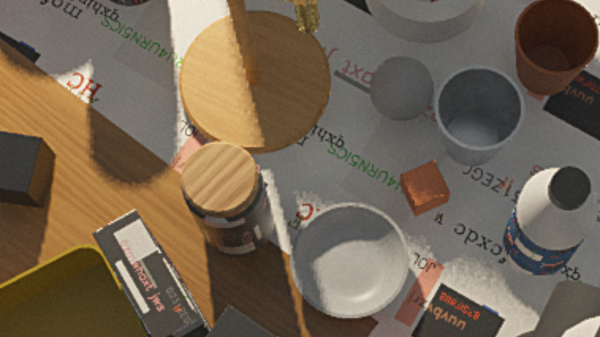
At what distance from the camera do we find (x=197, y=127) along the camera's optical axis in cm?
106.6

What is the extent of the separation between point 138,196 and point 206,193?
0.544ft

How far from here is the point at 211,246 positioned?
1.027 m

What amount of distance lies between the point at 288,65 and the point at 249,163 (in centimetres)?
18.5

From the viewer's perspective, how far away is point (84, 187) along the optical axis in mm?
1066

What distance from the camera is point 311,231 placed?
3.371 feet

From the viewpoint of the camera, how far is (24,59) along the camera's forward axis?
110.4 cm

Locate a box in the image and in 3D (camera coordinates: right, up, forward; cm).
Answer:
(154,287), at (-10.2, -8.4, 86.1)

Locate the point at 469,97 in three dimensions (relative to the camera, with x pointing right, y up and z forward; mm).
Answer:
(147, 62, 1039)

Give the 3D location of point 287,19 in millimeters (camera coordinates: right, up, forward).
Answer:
(-11, 133, 1089)

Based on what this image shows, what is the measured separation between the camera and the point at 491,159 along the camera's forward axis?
1.043 meters

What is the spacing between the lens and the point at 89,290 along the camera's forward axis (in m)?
1.036

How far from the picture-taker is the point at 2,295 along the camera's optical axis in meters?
0.991
